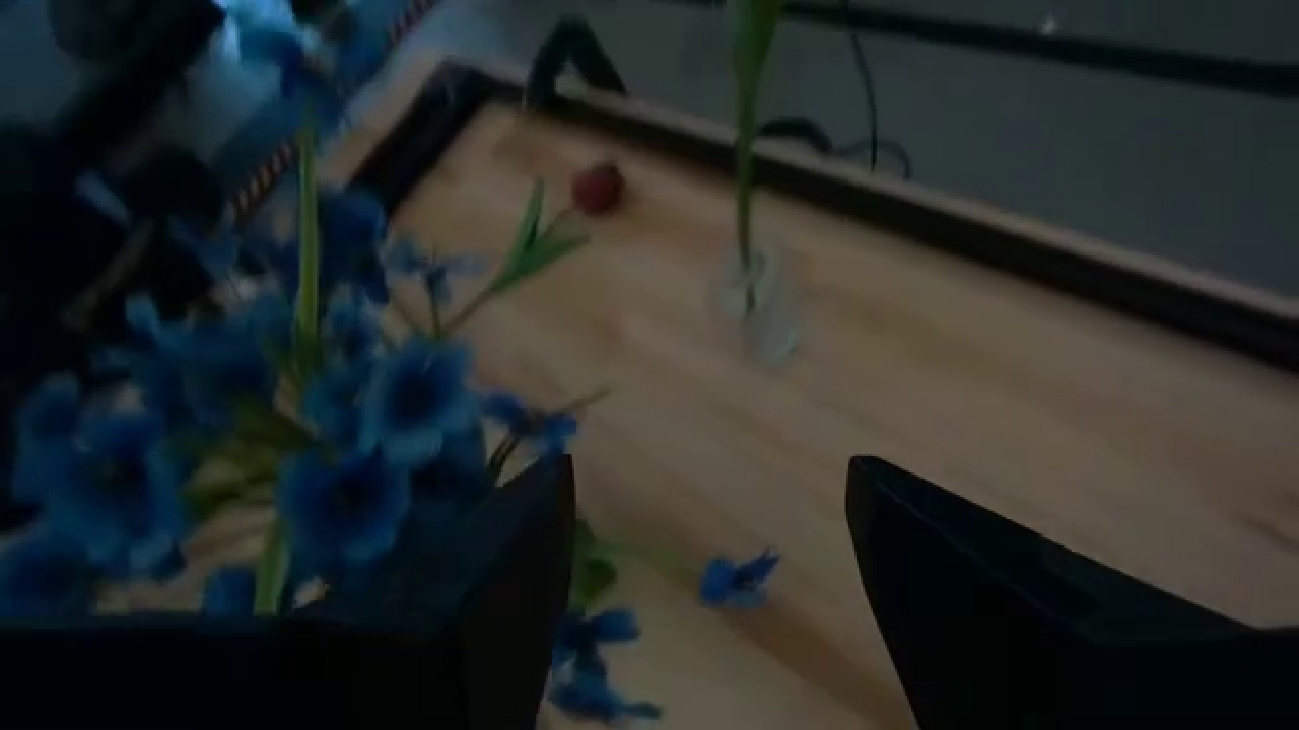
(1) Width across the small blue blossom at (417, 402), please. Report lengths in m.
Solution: 0.028 m.
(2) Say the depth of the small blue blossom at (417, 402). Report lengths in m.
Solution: 0.177 m.
